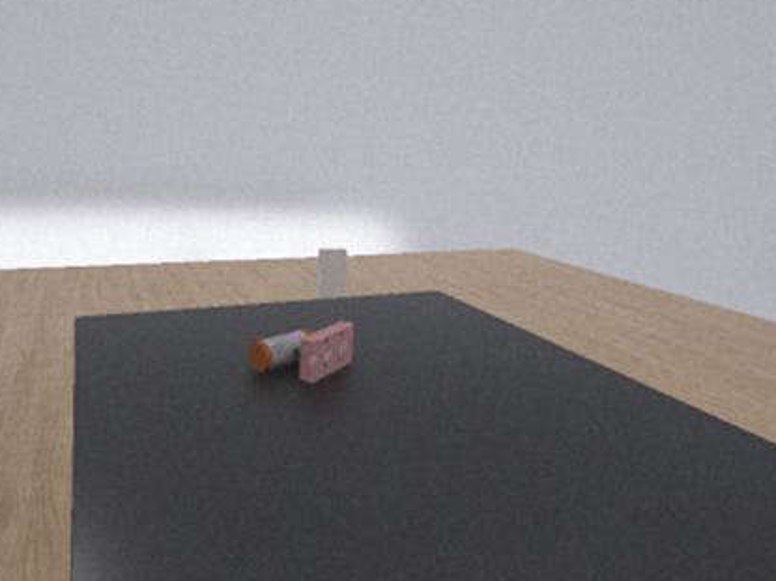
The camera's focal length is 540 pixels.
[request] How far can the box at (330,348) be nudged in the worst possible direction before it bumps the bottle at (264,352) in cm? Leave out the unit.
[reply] 3.3
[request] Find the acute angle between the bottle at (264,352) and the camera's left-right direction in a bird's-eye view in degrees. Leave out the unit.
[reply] 49
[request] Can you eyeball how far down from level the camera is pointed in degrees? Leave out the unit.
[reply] 14
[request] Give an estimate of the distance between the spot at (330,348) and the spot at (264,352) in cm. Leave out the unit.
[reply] 12.5
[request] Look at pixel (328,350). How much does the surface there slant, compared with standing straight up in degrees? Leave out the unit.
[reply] 0
